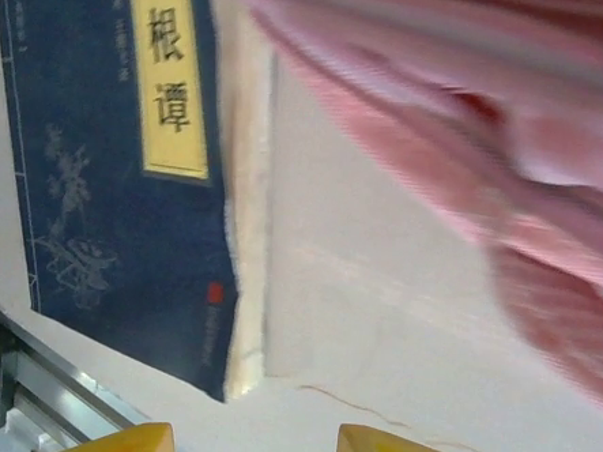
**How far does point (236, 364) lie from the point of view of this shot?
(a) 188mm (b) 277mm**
(a)

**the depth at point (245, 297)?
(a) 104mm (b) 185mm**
(b)

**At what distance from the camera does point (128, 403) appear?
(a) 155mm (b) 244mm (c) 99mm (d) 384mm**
(b)

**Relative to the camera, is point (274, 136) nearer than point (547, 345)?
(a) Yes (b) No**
(b)

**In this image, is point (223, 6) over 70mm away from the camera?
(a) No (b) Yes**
(b)

